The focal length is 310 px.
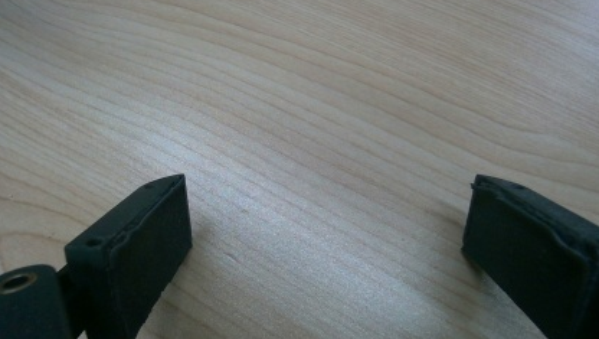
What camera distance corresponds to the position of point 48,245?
0.333 feet

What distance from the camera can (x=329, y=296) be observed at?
94 millimetres

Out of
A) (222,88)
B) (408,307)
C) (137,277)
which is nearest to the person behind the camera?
(137,277)

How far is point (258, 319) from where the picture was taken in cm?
9.2

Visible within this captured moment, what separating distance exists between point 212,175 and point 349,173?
0.160 ft

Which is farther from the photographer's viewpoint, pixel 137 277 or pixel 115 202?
pixel 115 202

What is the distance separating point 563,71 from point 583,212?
0.065 metres

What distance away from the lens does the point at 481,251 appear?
0.262 ft

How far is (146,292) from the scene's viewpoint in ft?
0.214

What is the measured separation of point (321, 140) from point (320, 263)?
0.045 metres

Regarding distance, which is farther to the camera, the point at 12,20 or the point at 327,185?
the point at 12,20

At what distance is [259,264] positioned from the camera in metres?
0.098

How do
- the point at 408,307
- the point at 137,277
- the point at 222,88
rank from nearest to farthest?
the point at 137,277
the point at 408,307
the point at 222,88

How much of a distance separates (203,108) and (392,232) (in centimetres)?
8.5

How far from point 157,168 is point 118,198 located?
0.64 inches

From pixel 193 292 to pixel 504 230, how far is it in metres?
0.086

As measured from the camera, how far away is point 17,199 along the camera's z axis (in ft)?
0.356

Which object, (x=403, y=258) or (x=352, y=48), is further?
(x=352, y=48)

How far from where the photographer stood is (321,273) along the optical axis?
3.82 inches

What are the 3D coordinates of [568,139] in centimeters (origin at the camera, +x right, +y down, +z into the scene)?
(10.1, -1.1, 11.6)

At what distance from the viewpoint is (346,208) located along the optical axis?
10.6 centimetres

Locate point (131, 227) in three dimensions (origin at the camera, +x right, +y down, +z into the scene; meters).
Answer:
(-0.033, 0.011, 0.062)

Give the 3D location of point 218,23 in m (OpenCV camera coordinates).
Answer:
(-0.038, -0.068, 0.146)
